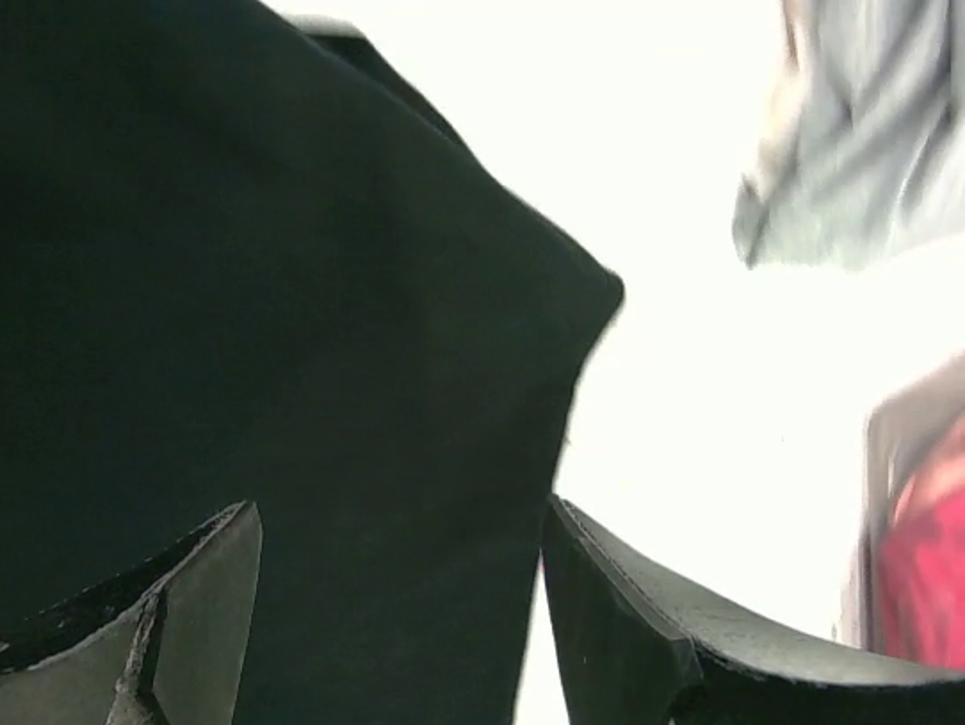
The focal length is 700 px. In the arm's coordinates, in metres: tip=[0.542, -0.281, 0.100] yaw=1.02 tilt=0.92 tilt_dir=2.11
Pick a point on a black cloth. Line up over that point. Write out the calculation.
Black cloth: pixel (168, 262)
Where the gripper would land: (272, 473)
Gap right in the image ≈ -0.030 m
Gap up in the image ≈ 0.062 m
Image right, in the arm's axes = (cos(yaw), sin(yaw)) = (cos(1.02), sin(1.02)) = (0.523, 0.852)
Image up, in the arm's axes = (-sin(yaw), cos(yaw)) = (-0.852, 0.523)
Move = gap right * image right + gap up * image up = -0.030 * (0.523, 0.852) + 0.062 * (-0.852, 0.523) = (-0.069, 0.007) m
Target = tip + move = (0.542, -0.281) + (-0.069, 0.007) = (0.473, -0.274) m
Distance to move = sqrt((-0.069)^2 + 0.007^2) = 0.069 m
Lined up to begin with (within 0.02 m)? 0.069 >= 0.02, so no
